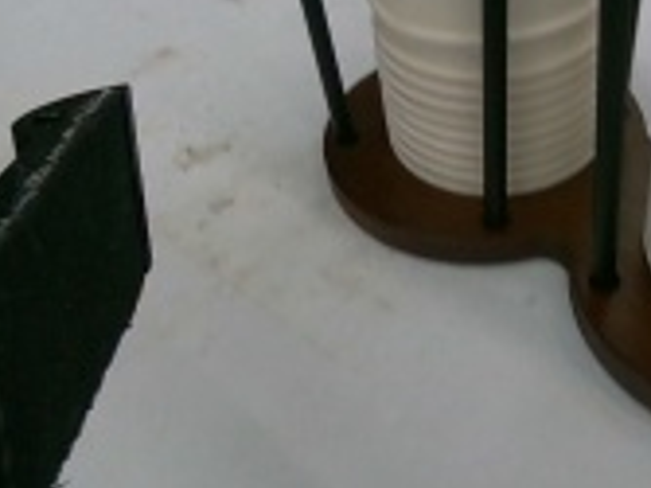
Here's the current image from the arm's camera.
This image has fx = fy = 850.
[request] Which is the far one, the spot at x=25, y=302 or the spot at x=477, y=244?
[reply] The spot at x=477, y=244 is the farther one.
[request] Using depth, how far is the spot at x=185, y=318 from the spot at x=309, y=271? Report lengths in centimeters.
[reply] Approximately 4.0 cm.
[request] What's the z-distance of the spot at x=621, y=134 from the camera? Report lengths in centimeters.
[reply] The camera is 19.0 cm from the spot at x=621, y=134.
